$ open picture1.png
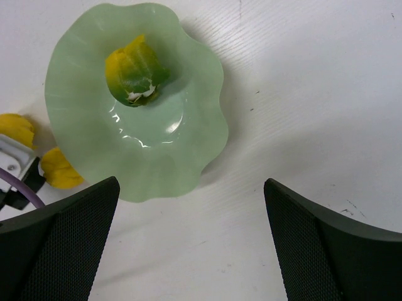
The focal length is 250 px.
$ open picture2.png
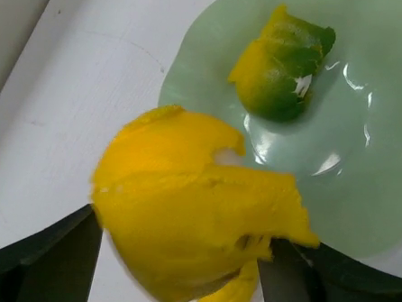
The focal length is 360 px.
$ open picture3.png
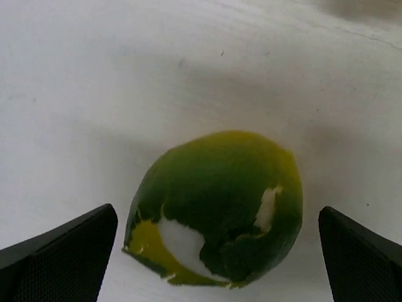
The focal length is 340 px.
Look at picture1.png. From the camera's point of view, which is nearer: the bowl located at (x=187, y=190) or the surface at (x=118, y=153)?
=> In the depth comparison of the bowl located at (x=187, y=190) and the surface at (x=118, y=153), the closer one is the bowl located at (x=187, y=190).
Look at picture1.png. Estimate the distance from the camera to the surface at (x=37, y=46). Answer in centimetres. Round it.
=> Measured from the camera, the surface at (x=37, y=46) is 35 cm away.
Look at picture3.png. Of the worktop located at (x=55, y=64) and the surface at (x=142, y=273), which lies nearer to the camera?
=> Between the worktop located at (x=55, y=64) and the surface at (x=142, y=273), the lens is nearest to the worktop located at (x=55, y=64).
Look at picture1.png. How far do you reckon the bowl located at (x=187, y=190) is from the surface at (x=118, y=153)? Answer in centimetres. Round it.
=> Going straight from the bowl located at (x=187, y=190) to the surface at (x=118, y=153) covers 12 cm.
